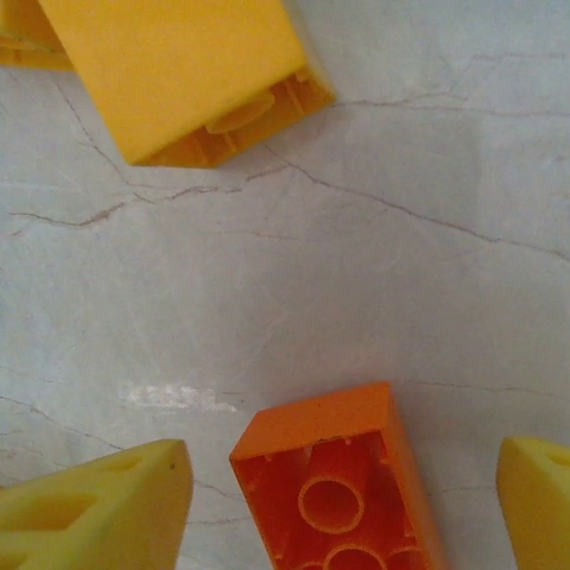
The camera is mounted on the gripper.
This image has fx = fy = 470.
**to point at the small orange-red studded plastic brick @ 335,487 how must the gripper move in left right and up down**
Left by 0.1 centimeters / down by 0.9 centimeters

**What's the z-distance of the small orange-red studded plastic brick @ 335,487 from the camera?**
9.8 centimeters

